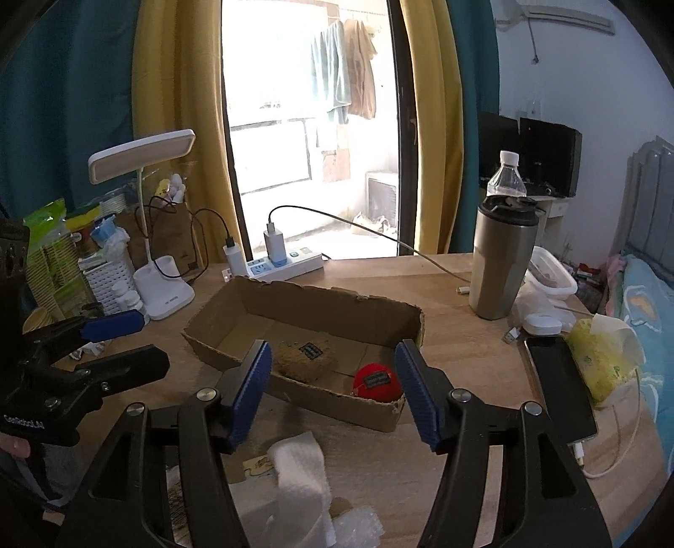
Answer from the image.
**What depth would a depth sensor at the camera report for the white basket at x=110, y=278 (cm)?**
35.3

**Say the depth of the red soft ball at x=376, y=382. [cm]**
23.4

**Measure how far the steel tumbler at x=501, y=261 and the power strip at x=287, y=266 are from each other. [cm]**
35.1

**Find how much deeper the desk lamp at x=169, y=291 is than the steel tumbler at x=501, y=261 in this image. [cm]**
14.9

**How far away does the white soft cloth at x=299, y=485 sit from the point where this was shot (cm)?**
11.8

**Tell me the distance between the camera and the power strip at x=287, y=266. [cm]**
46.6

